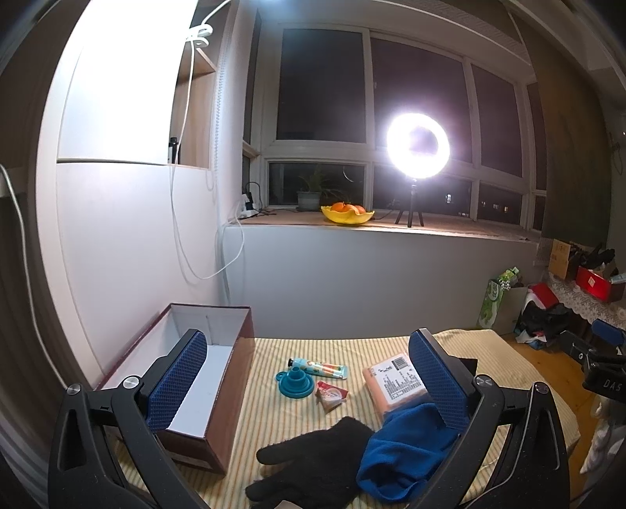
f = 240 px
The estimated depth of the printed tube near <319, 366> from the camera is 42 cm.
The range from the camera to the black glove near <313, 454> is 23 cm.
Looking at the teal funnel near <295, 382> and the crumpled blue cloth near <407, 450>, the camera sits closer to the crumpled blue cloth.
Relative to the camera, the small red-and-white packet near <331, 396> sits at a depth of 35 cm.
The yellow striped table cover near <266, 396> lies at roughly 36 cm from the camera.
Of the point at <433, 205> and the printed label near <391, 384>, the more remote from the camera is the point at <433, 205>.
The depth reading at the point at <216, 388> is 36 cm.
